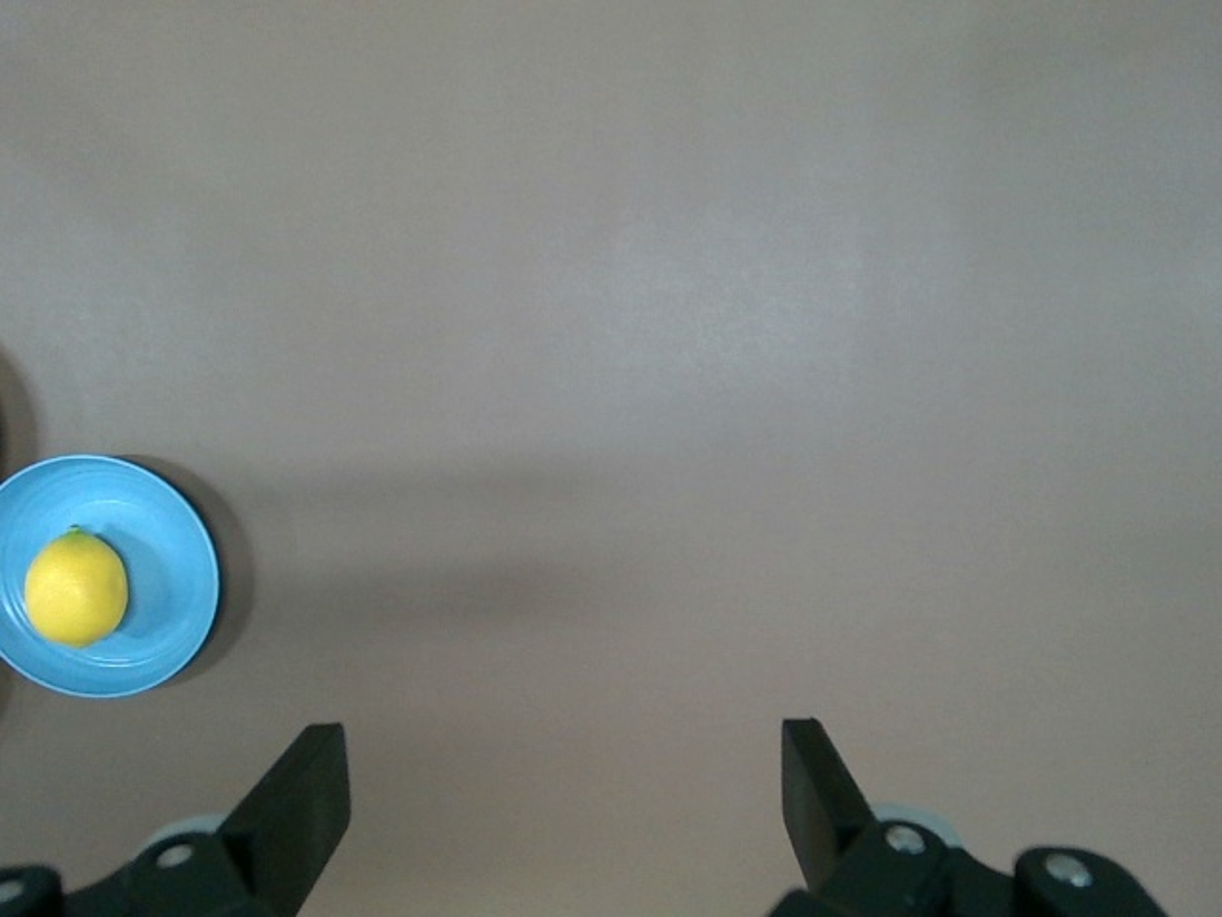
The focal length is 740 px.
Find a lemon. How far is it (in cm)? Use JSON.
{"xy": [77, 587], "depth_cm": 54.7}
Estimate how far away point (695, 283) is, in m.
0.587
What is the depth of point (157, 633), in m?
0.598
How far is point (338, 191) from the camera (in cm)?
57.6
